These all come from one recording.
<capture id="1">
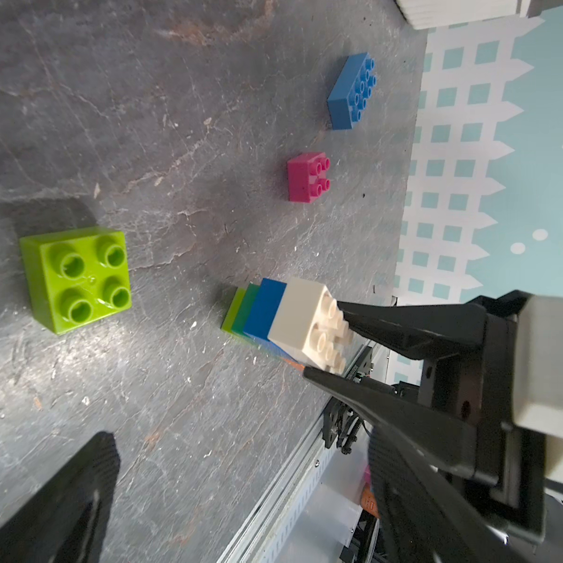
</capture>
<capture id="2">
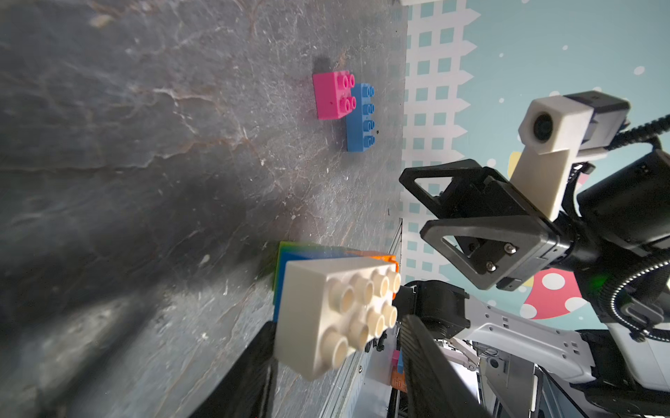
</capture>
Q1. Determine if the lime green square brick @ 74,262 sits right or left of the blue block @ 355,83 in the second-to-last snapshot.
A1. left

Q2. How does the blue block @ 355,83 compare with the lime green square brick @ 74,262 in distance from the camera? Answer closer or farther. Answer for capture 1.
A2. farther

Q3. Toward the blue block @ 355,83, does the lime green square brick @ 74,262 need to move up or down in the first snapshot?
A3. up

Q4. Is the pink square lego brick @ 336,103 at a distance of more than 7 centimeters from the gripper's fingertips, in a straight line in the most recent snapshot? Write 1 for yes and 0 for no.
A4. 1

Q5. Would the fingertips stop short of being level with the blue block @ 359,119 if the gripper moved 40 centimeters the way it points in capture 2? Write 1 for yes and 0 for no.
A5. 0

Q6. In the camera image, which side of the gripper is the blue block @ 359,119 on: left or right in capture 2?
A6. right

